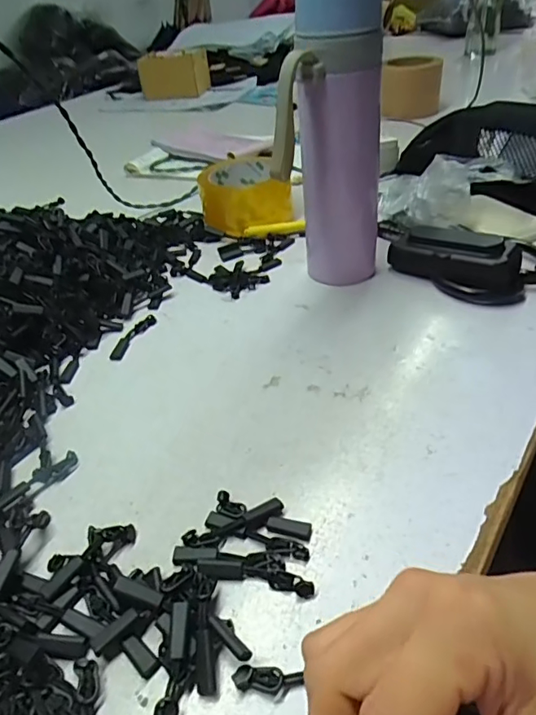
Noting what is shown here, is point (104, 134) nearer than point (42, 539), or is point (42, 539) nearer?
point (42, 539)

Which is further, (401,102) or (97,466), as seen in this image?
(401,102)

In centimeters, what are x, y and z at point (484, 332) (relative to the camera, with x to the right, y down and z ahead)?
(16.8, -1.9, 39.8)

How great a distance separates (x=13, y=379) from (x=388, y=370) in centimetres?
27.9

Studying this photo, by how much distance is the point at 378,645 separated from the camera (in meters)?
0.162

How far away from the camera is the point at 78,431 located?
1.151 feet

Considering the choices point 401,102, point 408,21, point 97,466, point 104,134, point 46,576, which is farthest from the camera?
point 408,21

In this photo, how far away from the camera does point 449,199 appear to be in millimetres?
495

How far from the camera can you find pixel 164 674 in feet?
0.747

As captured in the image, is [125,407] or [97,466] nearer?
[97,466]

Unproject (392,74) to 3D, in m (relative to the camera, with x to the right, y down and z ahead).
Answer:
(0.197, -0.449, 0.813)

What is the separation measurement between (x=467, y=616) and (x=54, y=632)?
0.634 ft

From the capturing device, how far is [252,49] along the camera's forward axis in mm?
1205

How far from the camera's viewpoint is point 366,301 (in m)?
0.441

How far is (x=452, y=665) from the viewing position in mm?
140

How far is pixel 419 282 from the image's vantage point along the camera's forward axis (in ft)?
1.504

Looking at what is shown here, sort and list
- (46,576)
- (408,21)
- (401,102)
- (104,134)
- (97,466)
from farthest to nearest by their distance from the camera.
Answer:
(408,21)
(104,134)
(401,102)
(97,466)
(46,576)

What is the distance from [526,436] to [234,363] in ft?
0.675

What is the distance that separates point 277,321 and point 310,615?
0.245 metres

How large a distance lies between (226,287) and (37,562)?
0.280 metres

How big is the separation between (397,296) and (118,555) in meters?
0.304

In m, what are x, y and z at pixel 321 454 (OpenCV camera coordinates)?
(0.033, 0.061, 0.320)

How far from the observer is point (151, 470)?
1.055 ft
